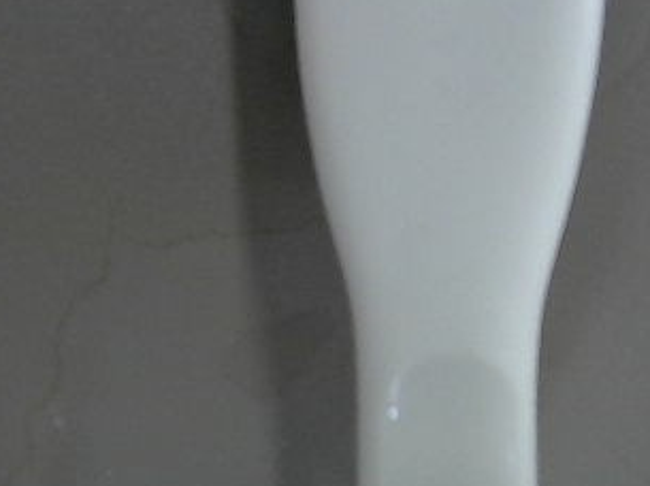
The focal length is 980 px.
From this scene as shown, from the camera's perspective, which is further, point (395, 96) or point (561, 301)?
point (561, 301)

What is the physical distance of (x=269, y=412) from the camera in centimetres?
18.7

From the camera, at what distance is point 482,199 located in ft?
0.48

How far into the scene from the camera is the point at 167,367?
18.3 centimetres

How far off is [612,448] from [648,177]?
0.06 metres

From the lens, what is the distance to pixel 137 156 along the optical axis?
0.17 m

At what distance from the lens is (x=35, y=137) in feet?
0.56

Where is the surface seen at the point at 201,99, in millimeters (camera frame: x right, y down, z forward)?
(-21, -25, 172)

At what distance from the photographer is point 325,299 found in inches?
7.20

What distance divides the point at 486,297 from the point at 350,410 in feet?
0.17

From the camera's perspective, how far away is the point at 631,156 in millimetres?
183

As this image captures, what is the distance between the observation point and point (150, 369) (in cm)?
18.3

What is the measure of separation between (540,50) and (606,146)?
45 millimetres

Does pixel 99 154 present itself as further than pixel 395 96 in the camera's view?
Yes

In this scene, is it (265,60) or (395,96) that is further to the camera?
(265,60)

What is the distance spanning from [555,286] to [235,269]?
61 millimetres

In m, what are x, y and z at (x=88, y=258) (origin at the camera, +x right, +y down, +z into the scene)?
(-0.042, 0.003, 0.176)

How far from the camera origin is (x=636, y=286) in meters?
0.19

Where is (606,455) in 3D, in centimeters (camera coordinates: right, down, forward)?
(5.7, 4.3, 19.8)

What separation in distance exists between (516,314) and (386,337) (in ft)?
0.07
